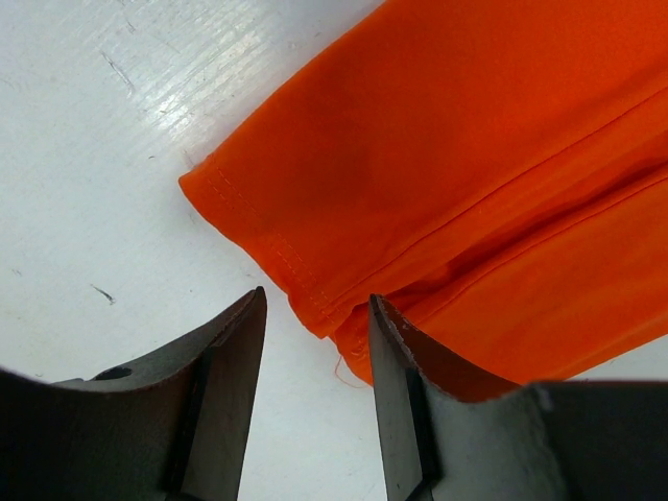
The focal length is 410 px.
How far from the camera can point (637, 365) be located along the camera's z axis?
0.25 m

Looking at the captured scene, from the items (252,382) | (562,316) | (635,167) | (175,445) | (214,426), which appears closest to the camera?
(175,445)

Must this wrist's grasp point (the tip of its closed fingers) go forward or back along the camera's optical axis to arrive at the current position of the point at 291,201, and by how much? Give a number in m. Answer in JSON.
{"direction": "forward", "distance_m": 0.021}

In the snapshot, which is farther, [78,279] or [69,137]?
[78,279]

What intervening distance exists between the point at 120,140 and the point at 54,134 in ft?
0.09

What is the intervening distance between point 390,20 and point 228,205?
0.09 metres

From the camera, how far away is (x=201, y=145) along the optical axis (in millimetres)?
172

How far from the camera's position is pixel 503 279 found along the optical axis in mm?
193

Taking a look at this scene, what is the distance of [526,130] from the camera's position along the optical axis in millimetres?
168

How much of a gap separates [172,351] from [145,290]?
0.13m

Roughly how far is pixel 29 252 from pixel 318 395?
16.7 cm

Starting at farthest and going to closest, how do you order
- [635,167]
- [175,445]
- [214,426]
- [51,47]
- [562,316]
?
[562,316] → [635,167] → [51,47] → [214,426] → [175,445]

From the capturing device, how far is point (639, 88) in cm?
16.3

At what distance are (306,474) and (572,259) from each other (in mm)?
215

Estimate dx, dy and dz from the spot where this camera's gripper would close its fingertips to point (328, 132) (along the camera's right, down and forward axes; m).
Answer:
(0.004, -0.065, 0.010)

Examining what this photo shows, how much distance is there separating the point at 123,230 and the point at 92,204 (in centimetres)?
1.7

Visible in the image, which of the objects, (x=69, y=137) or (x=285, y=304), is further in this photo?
(x=285, y=304)

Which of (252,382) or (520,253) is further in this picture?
(520,253)

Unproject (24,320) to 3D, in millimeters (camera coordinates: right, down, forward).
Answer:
(-156, 34, 205)

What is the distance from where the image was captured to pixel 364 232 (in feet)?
0.59

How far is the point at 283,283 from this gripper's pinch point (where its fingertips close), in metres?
0.04

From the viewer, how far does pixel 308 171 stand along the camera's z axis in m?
0.17

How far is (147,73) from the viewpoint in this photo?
15.8 cm

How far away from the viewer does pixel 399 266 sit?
18.6 cm

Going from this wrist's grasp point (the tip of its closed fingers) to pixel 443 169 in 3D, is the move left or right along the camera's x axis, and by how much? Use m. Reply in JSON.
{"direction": "right", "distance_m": 0.053}

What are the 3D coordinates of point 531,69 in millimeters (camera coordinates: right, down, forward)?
(78, -72, 159)

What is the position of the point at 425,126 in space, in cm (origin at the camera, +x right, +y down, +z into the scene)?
(3.7, -5.1, 16.4)
